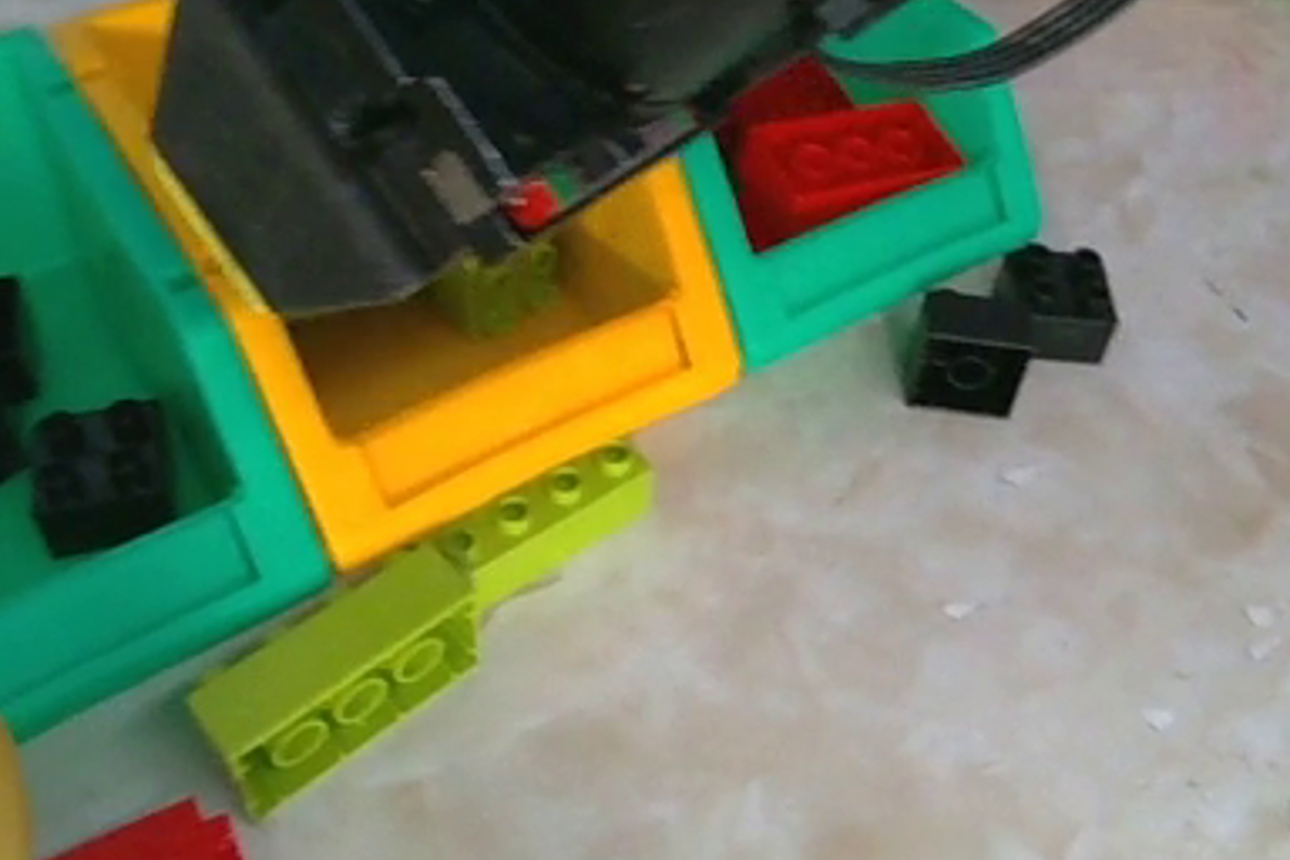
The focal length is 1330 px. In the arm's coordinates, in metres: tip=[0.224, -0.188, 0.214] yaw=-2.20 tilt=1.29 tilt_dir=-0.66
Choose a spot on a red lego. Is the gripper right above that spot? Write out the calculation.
Red lego: pixel (844, 159)
Spot straight below the gripper: below the image
Offset right in the image ≈ 0.065 m
Offset up in the image ≈ 0.283 m
Image right, in the arm's axes = (cos(yaw), sin(yaw)) = (cos(-2.20), sin(-2.20)) = (-0.589, -0.808)
Image up, in the arm's axes = (-sin(yaw), cos(yaw)) = (0.808, -0.589)
Move = offset right × image right + offset up × image up = 0.065 × (-0.589, -0.808) + 0.283 × (0.808, -0.589) = (0.190, -0.219) m
New position = tip + move = (0.224, -0.188) + (0.190, -0.219) = (0.414, -0.407) m
Distance to move = √(0.190² + (-0.219)²) = 0.290 m
Lined up (within 0.02 m)? 0.290 ≥ 0.02, so no
